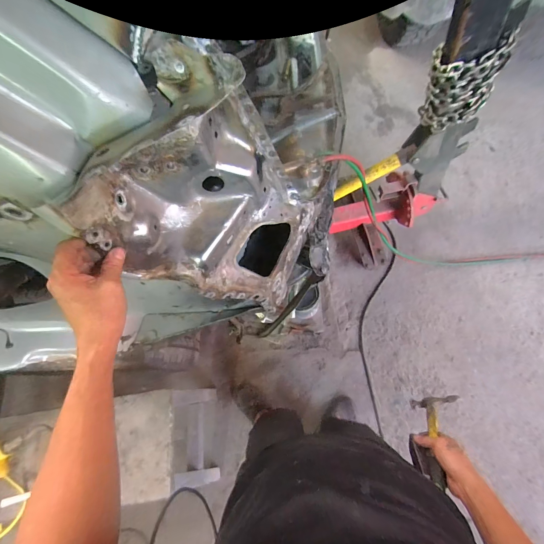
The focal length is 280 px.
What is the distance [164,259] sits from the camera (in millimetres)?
425

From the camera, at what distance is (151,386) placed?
135.1 cm

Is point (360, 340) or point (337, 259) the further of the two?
point (337, 259)

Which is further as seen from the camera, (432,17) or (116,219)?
(432,17)

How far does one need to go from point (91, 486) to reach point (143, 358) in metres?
0.663

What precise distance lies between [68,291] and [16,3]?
10.48 inches

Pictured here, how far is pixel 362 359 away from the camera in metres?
1.292

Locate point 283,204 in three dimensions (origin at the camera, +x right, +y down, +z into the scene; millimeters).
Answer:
(24, -140, 580)

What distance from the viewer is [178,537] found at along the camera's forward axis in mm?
1091

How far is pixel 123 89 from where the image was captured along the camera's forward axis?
305mm

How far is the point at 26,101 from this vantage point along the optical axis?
0.893 feet

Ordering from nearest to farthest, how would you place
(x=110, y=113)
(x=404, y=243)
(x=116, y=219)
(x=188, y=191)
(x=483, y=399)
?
(x=110, y=113) → (x=116, y=219) → (x=188, y=191) → (x=483, y=399) → (x=404, y=243)

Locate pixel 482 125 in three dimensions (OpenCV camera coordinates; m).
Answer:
(1.253, -0.874, 1.670)

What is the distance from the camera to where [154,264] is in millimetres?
415

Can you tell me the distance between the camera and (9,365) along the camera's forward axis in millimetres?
611

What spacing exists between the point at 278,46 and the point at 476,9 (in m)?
0.580

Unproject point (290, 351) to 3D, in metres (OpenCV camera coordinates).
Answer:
(0.088, 0.385, 1.359)

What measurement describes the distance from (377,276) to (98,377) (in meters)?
1.318

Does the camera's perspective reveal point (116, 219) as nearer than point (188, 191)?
Yes

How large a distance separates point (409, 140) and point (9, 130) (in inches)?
45.86

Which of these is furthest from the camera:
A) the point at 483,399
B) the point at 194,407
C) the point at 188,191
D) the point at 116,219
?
the point at 483,399

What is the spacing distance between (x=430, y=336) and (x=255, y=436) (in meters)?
0.978

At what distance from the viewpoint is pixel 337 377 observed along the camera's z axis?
4.182ft
